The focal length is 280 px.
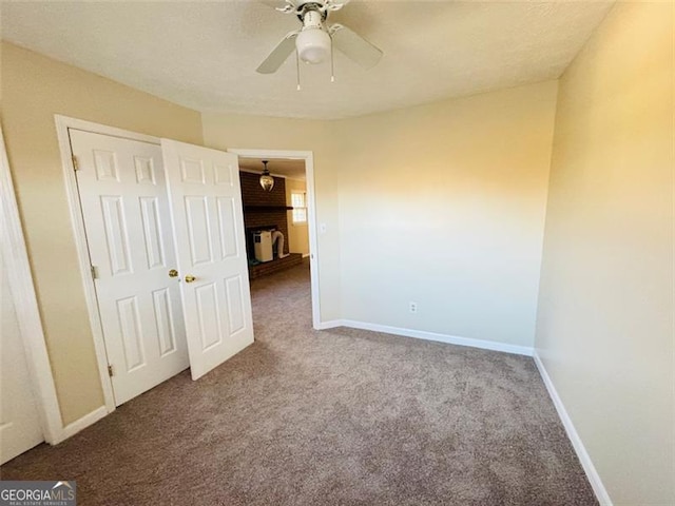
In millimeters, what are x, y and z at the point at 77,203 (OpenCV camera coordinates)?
(-1675, -316, 1789)

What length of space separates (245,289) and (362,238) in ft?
4.46

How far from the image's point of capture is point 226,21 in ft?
4.65

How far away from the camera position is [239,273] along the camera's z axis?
2.78 meters

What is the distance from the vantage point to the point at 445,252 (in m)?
2.75

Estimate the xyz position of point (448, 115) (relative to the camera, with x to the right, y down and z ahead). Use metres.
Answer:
(1.02, -1.27, 2.56)

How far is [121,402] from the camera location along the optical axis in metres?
2.07

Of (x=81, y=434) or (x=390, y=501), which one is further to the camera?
(x=81, y=434)

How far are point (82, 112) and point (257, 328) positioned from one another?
2.53m

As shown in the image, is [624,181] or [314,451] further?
[314,451]

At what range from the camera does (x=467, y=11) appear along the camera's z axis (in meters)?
1.38

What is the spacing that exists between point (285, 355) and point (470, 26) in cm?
284

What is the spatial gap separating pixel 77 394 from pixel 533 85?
4042 mm

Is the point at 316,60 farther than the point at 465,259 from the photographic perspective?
No

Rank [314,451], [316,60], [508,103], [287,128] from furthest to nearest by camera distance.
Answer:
1. [287,128]
2. [508,103]
3. [314,451]
4. [316,60]

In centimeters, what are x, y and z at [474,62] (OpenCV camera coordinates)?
(93, -130, 190)

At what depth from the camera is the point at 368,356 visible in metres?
2.66

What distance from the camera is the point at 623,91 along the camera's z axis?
1278 millimetres

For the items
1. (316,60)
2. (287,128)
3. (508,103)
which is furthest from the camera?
(287,128)

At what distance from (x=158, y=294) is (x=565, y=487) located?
9.44ft

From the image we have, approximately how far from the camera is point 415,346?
283 centimetres

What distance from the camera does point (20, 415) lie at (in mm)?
1656

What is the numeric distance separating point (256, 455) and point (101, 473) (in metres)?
0.83
